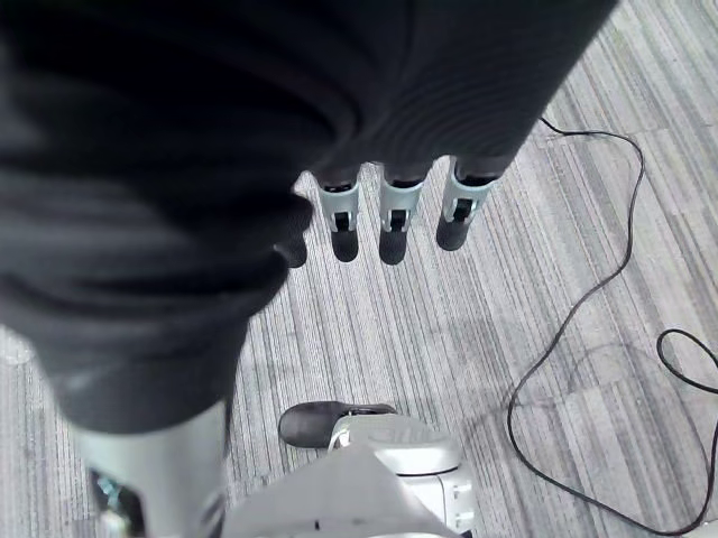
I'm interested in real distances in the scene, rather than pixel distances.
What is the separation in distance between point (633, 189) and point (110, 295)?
0.961 meters

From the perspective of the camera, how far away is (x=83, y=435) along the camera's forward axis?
6.5 cm

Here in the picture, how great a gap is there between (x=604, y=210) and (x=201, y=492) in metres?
0.888

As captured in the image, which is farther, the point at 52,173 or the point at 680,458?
the point at 680,458

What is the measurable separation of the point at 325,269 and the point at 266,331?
163 mm

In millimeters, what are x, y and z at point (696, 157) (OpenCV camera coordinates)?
(764, -281, 765)

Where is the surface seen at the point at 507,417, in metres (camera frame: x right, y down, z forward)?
(0.286, 0.227, 0.623)

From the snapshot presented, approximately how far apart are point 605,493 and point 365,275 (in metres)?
0.547

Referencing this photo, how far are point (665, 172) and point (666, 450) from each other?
0.559 m

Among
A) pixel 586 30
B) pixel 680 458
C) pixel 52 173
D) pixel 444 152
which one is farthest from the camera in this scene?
pixel 680 458

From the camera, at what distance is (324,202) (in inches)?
6.57

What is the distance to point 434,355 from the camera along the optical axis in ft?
2.115

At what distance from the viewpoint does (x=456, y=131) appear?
9.0 cm

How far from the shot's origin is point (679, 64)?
0.827m

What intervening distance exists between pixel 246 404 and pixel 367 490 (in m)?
0.478

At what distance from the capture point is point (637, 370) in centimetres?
64.9

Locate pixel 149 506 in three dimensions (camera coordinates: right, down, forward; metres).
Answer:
(-0.036, 0.041, 0.067)

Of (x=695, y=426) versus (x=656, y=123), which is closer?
(x=695, y=426)

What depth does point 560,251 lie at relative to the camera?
0.705 meters

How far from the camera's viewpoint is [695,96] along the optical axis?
80.6 centimetres

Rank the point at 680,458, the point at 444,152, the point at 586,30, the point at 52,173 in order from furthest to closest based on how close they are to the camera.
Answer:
the point at 680,458
the point at 444,152
the point at 586,30
the point at 52,173

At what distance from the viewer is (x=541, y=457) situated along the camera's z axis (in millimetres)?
609

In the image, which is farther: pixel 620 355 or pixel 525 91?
pixel 620 355
